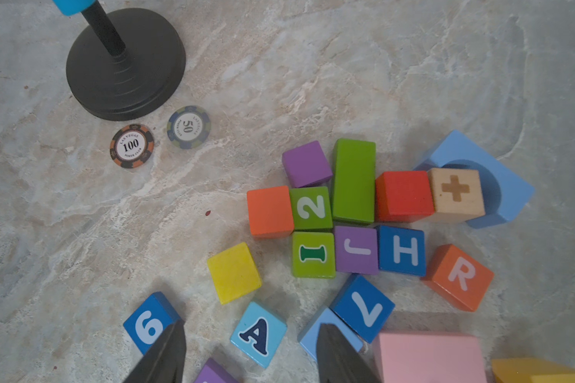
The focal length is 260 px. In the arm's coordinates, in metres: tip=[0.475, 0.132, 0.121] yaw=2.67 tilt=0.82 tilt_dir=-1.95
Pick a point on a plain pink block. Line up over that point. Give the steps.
Plain pink block: at (434, 362)
Spot straight below the gripper: (262, 315)
Error right in the image ≈ 0.108 m
Error up in the image ≈ -0.023 m
Image right, in the arm's axes = (cos(yaw), sin(yaw)) = (cos(2.67), sin(2.67)) = (-0.891, 0.454)
Image up, in the arm's axes = (-sin(yaw), cos(yaw)) = (-0.454, -0.891)
Move = error right · image right + error up · image up = 0.108 · (-0.891, 0.454) + (-0.023) · (-0.454, -0.891) = (-0.086, 0.070) m
New position = tip + move = (0.475, 0.132) + (-0.086, 0.070) = (0.389, 0.202) m
Length of the move = √((-0.086)² + 0.070²) = 0.111 m
Lined up before moving (within 0.02 m)? 0.111 ≥ 0.02, so no
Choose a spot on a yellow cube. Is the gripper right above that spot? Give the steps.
Yellow cube: at (536, 381)
Spot straight below the gripper: (262, 315)
Error right in the image ≈ 0.155 m
Error up in the image ≈ -0.028 m
Image right, in the arm's axes = (cos(yaw), sin(yaw)) = (cos(2.67), sin(2.67)) = (-0.891, 0.454)
Image up, in the arm's axes = (-sin(yaw), cos(yaw)) = (-0.454, -0.891)
Move = error right · image right + error up · image up = 0.155 · (-0.891, 0.454) + (-0.028) · (-0.454, -0.891) = (-0.125, 0.095) m
New position = tip + move = (0.475, 0.132) + (-0.125, 0.095) = (0.350, 0.227) m
Length of the move = √((-0.125)² + 0.095²) = 0.157 m
Lined up (within 0.02 m)? 0.157 ≥ 0.02, so no
